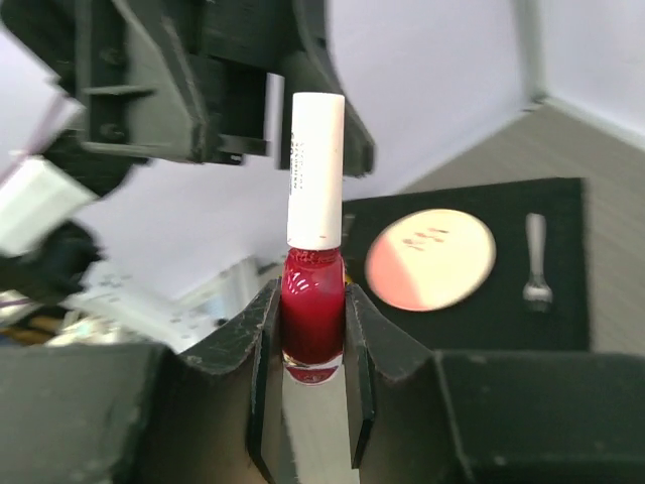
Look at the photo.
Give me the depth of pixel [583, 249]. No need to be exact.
561 mm

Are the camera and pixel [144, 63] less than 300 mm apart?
yes

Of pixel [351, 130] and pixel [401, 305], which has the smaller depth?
pixel [351, 130]

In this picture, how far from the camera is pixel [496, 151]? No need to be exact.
775 mm

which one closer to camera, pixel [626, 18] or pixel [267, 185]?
pixel [626, 18]

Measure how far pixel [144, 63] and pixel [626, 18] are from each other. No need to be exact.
715 mm

